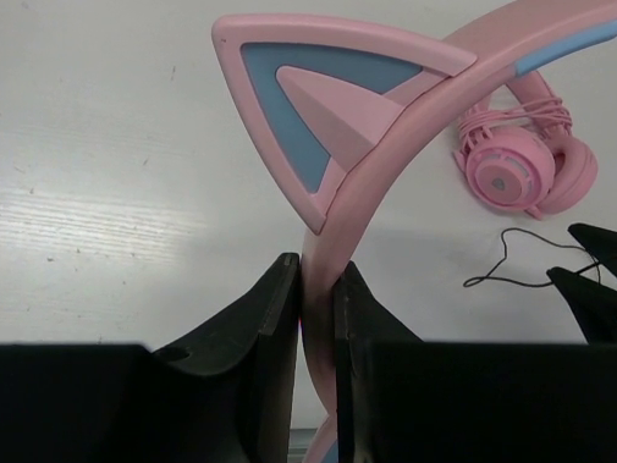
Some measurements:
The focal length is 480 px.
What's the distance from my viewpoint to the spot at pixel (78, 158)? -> 49.3 centimetres
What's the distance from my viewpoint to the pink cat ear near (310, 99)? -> 10.2 centimetres
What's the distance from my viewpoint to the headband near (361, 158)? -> 10.8 centimetres
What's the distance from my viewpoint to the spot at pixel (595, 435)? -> 3.0 centimetres
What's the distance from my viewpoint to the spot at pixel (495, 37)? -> 9.6 centimetres
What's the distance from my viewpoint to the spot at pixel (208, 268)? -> 52.1 centimetres
